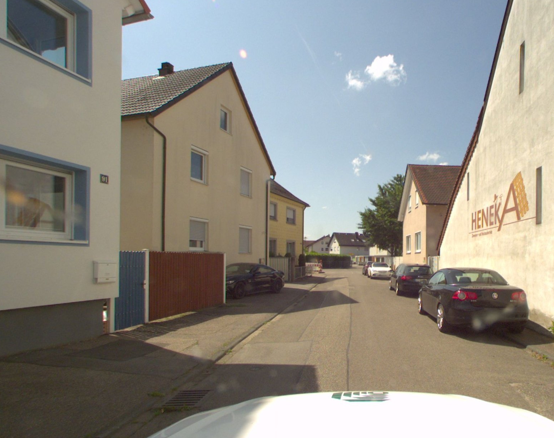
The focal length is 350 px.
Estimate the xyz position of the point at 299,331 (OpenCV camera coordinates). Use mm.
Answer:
(514, 2406, 7386)

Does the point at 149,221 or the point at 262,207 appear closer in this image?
the point at 149,221

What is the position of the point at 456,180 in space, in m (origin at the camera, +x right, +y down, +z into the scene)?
(6.92, -1.53, 12.48)

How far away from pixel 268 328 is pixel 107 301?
10.6 ft

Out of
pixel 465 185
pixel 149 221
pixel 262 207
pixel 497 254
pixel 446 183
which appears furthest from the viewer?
pixel 446 183

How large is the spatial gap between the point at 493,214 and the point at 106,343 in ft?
32.0

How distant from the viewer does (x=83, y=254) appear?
7102 millimetres

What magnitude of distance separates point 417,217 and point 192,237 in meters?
15.0

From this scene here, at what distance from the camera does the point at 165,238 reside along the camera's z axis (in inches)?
556

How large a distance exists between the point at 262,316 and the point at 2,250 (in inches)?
212

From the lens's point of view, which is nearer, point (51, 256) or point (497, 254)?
point (51, 256)

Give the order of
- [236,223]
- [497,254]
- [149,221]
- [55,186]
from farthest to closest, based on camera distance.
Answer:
[236,223], [149,221], [497,254], [55,186]

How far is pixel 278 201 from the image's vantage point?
29589 millimetres

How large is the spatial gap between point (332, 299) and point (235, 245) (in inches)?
246

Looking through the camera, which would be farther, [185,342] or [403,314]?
[403,314]

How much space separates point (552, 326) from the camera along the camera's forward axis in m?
5.63

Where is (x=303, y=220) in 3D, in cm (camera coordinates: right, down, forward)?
(277, 13, 3367)

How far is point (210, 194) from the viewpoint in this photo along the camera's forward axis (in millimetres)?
16448

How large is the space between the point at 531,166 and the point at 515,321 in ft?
11.6

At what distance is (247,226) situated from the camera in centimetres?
1887

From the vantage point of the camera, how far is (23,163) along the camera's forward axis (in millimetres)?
6816

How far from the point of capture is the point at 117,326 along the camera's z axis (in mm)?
7853

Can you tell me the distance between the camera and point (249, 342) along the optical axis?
268 inches
